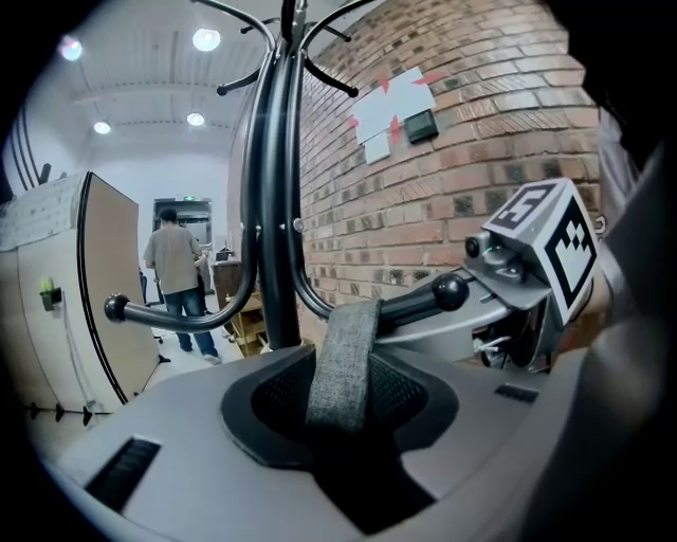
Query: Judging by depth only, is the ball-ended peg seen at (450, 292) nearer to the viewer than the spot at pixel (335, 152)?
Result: yes
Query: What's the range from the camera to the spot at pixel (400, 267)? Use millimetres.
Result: approx. 456 millimetres
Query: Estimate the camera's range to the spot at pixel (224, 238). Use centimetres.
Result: approx. 372.1 centimetres
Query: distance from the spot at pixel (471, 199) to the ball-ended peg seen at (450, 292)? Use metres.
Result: approx. 0.368 metres
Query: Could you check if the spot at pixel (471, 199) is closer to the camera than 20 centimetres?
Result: no
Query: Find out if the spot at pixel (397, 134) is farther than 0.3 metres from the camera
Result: yes
